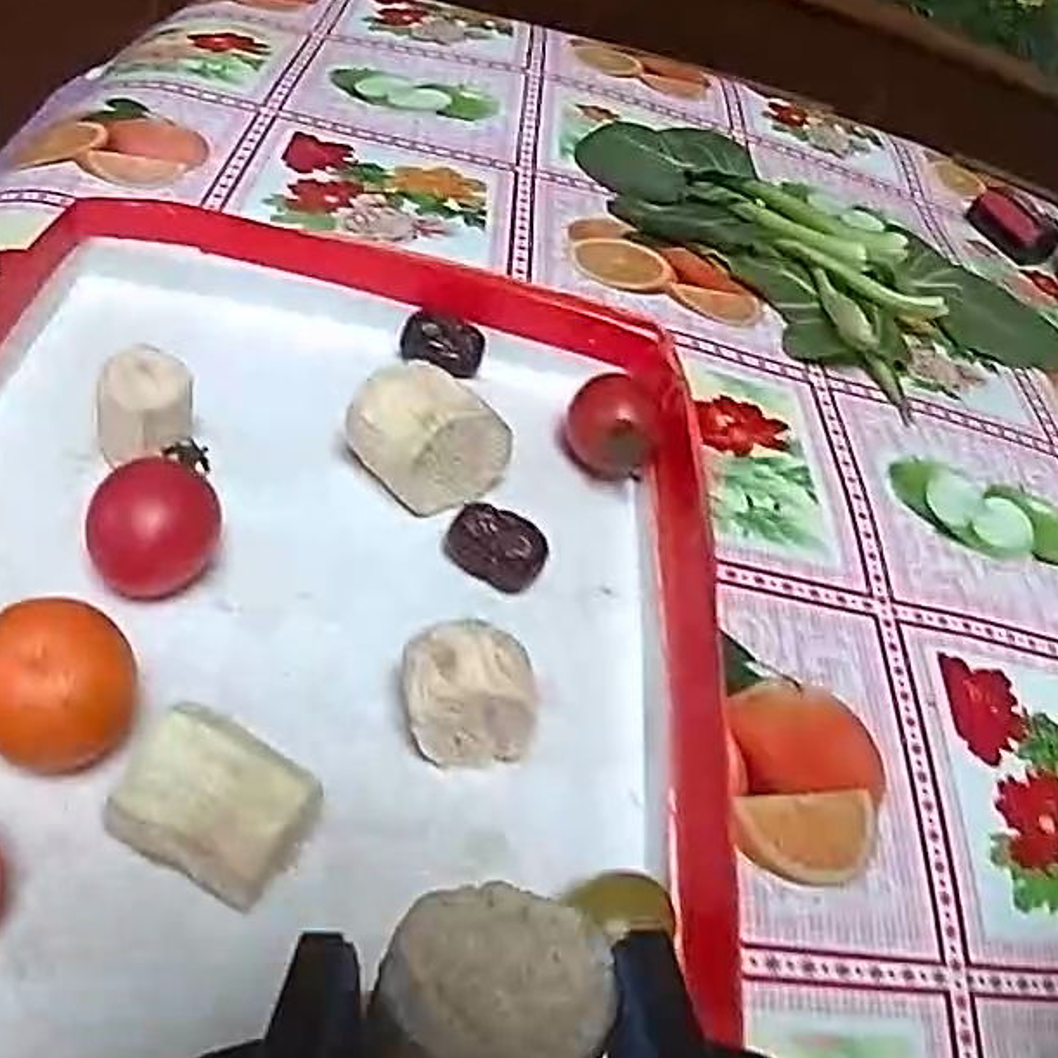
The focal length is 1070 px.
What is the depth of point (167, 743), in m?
0.194
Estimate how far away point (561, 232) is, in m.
0.416
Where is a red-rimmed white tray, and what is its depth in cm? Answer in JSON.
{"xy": [54, 1038], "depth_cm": 18.0}
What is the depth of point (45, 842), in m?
0.203
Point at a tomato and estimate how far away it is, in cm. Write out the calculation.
Location: (149, 515)
Opposite edges: (153, 456), (153, 598)
Span in the image = 598 - 456 = 142 px
Actual span ≈ 3.3 cm
Distance from the camera = focal length * actual span / span in the image = 1070 * 3.3 / 142 = 24.9 cm
